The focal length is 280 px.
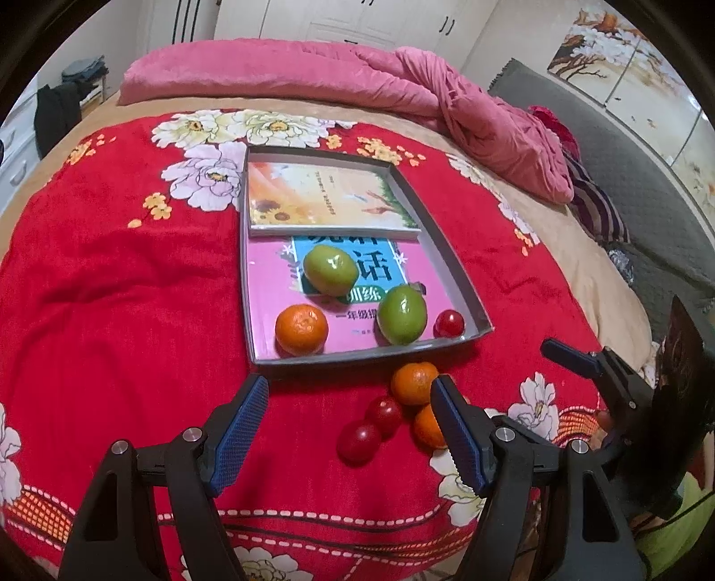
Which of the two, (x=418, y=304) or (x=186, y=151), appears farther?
(x=186, y=151)

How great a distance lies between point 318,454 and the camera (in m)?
0.176

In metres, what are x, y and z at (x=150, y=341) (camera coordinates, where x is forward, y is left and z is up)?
(0.174, 0.160, -0.028)

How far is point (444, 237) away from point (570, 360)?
0.668ft

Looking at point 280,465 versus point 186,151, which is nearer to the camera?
point 280,465

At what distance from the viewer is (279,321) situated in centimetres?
19.2

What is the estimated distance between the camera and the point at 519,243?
421 mm

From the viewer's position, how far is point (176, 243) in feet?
0.720

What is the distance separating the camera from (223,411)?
0.086 m

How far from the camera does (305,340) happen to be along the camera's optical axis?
19.0 cm

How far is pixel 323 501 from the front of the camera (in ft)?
0.513

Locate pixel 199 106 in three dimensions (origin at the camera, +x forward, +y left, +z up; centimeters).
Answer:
(41.7, 33.5, 43.8)

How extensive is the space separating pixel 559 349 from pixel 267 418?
0.232m

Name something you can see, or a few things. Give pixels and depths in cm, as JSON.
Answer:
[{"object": "red tomato", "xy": [450, 323], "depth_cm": 25.0}, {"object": "grey box tray", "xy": [455, 264], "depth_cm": 30.0}, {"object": "rolled pink quilt", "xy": [313, 76], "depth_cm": 51.6}]

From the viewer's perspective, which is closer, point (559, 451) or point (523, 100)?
point (559, 451)

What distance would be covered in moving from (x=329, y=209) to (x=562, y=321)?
1.318 feet

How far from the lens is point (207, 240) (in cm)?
23.4

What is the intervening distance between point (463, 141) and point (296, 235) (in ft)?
2.168
